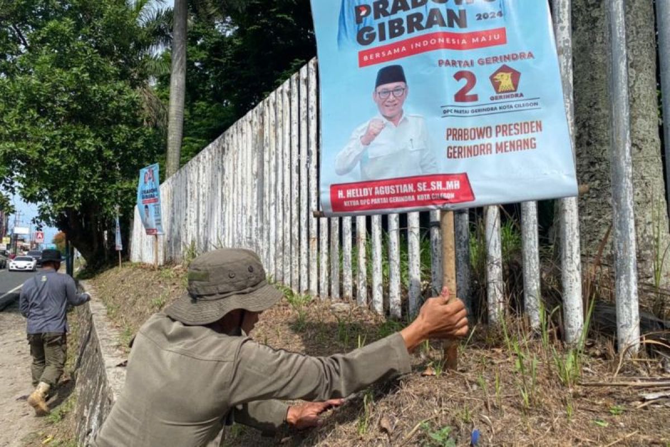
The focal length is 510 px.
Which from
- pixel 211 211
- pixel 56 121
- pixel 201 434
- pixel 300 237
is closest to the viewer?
pixel 201 434

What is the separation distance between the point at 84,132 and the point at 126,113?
144cm

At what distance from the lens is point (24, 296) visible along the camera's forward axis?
682 centimetres

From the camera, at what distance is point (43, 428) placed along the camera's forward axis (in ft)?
18.5

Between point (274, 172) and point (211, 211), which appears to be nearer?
point (274, 172)

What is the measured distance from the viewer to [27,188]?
502 inches

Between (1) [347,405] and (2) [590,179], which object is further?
(2) [590,179]

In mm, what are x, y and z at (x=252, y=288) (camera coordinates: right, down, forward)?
(-338, 264, 2111)

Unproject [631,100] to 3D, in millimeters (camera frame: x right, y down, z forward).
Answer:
(1787, -743, 3105)

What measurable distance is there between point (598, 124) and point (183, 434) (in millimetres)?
2839

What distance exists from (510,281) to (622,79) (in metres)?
1.20

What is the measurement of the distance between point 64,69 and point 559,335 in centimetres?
1461

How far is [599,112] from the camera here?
313cm

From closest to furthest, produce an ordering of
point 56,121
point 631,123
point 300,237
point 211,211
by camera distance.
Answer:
point 631,123 < point 300,237 < point 211,211 < point 56,121

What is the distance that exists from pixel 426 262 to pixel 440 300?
223 cm

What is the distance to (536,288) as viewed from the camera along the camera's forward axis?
2668mm

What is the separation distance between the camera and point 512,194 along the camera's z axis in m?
2.21

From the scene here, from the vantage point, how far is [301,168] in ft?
16.0

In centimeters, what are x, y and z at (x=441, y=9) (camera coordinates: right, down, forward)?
(48, -96, 231)

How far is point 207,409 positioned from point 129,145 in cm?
1388

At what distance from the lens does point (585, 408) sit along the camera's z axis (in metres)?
2.04

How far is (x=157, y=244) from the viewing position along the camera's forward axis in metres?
9.90

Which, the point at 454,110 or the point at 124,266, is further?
the point at 124,266
